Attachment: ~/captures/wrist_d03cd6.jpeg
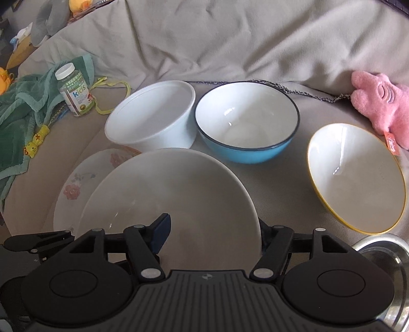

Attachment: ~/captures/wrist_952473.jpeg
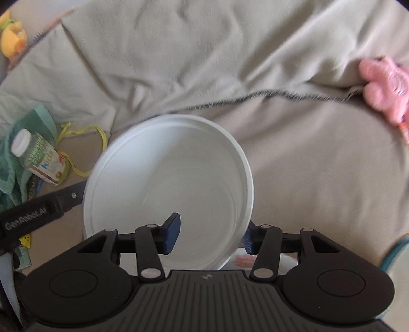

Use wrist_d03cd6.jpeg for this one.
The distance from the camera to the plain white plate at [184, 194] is 164 mm.
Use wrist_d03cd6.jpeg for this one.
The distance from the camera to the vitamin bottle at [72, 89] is 379 mm.
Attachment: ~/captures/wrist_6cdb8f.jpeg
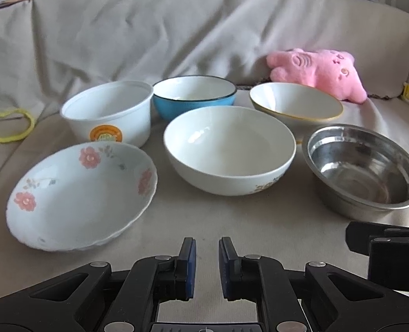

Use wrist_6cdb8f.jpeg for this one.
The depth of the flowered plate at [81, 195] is 354 mm.
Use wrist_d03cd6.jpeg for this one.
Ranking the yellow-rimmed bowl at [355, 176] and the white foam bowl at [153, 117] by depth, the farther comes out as the white foam bowl.
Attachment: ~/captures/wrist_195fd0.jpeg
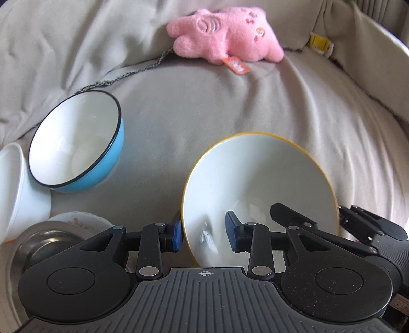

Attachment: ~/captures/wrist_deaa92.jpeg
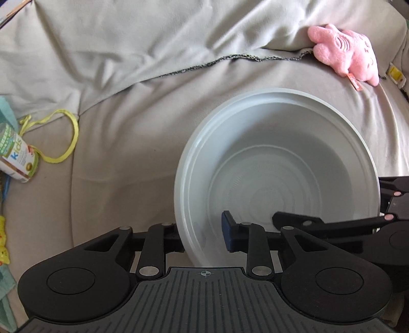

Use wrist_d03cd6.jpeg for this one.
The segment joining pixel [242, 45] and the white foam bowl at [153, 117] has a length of 255 mm.
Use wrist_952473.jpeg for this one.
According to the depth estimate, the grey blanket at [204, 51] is 285 mm from the camera.
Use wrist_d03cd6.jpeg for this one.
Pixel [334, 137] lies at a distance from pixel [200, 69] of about 359 mm.
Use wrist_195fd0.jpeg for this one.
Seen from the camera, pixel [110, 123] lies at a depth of 215 mm.
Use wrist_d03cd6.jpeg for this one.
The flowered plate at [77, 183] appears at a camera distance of 292 mm.
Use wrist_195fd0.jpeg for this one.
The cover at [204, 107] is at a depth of 283 mm.
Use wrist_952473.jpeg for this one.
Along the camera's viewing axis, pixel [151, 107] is 369 mm out.
